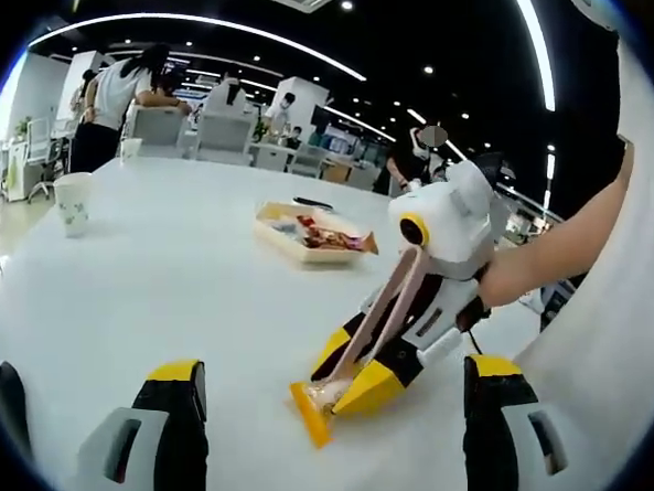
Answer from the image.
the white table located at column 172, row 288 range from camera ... 21.1 cm.
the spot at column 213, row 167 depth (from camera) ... 79.0 cm.
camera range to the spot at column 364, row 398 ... 12.5 cm.
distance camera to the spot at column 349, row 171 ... 461.0 cm.
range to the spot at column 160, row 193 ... 42.2 cm.
